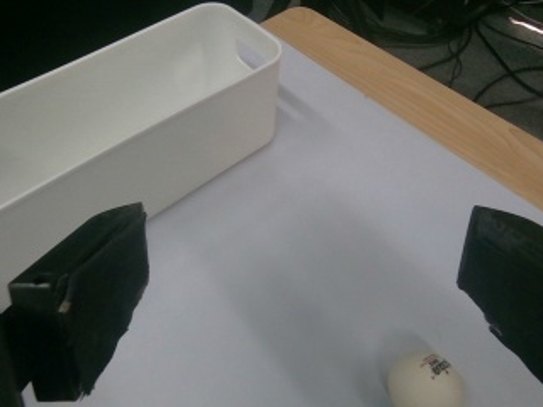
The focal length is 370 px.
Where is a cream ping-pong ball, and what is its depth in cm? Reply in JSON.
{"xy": [425, 384], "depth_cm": 19.7}
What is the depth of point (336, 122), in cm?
35.6
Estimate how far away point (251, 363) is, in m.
0.240
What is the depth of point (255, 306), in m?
0.261
